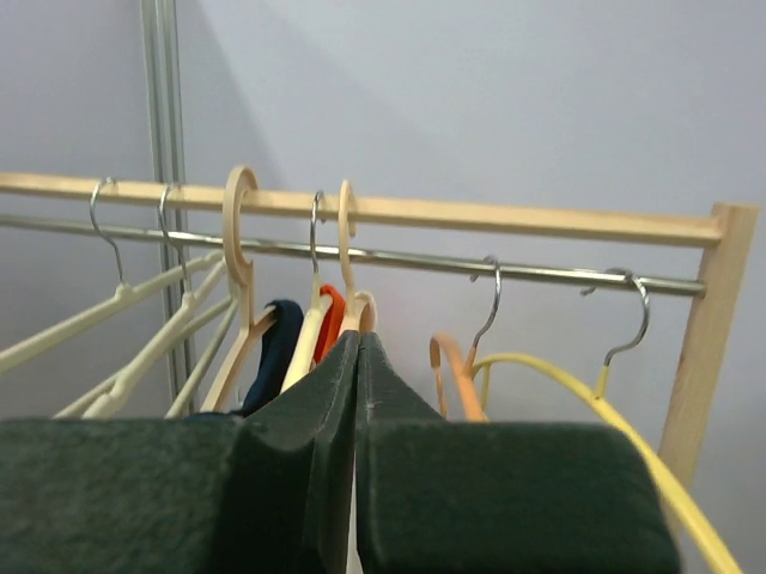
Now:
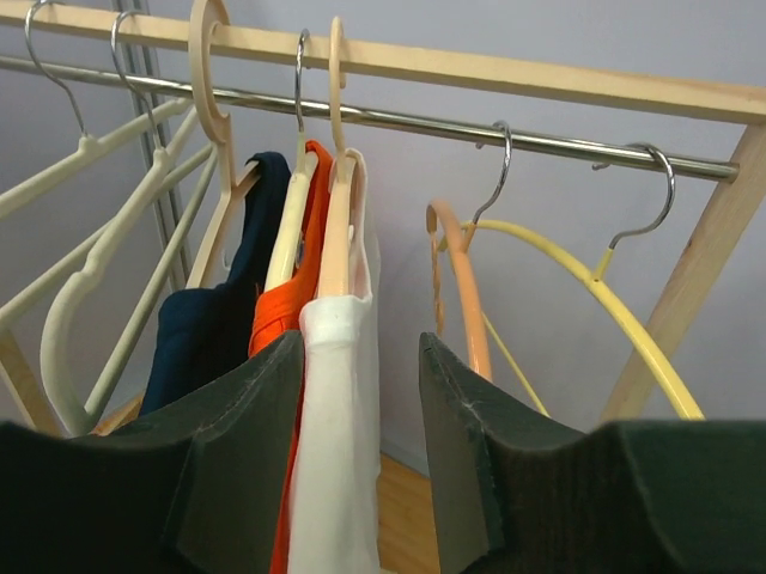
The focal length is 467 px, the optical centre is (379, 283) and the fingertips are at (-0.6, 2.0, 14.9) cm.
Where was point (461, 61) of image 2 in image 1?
[451, 206]
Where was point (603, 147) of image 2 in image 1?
[583, 273]
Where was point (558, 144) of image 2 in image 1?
[542, 272]
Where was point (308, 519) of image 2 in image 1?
out of view
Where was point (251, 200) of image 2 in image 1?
[267, 341]
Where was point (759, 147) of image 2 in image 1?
[717, 265]
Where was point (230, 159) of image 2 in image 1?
[250, 300]
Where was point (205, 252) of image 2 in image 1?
[220, 381]
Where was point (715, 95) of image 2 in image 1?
[669, 224]
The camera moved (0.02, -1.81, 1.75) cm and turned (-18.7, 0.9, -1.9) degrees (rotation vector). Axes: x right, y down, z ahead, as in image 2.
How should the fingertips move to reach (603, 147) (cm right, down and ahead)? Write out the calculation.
Same point in image 1: (583, 273)
Lens distortion: small
Without the rotation = (583, 273) rotated by (18.7, -0.9, 1.9) degrees = (589, 122)
Disparity in y = 122 − 147 = -25 px
Pixels from centre = 122 − 283 = -161 px
Depth = (focal length × move down − pixels from centre × move ahead) / disparity = (467 × (-1.81) − (-161) × 1.75) / (-25) = (-845.27 − (-281.75)) / (-25) = -563.52 / (-25) = 22.5 cm
Right of the camera = (x − centre x) × depth / focal length = (603 − 379) × 22.5 / 467 = 10.8 cm
Down from the camera = (y − centre y) × depth / focal length = (147 − 283) × 22.5 / 467 = -6.6 cm
From the fingertips = (right, down, depth) − fingertips = (10.8, -6.6, 22.5) − (-0.6, 2.0, 14.9) = (11.4, -8.6, 7.6) cm
Between the fingers? no
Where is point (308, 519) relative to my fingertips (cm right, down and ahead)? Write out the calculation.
Same point in image 1: out of view, so can't triangulate
Depth ≈ 17.0 cm
Right of the camera = (x − centre x) × depth / focal length = (308 − 379) × 17.0 / 467 = -2.6 cm
Down from the camera = (y − centre y) × depth / focal length = (519 − 283) × 17.0 / 467 = 8.6 cm
From the fingertips = (right, down, depth) − fingertips = (-2.6, 8.6, 17.0) − (-0.6, 2.0, 14.9) = (-2.0, 6.6, 2.1) cm
Between the fingers? no
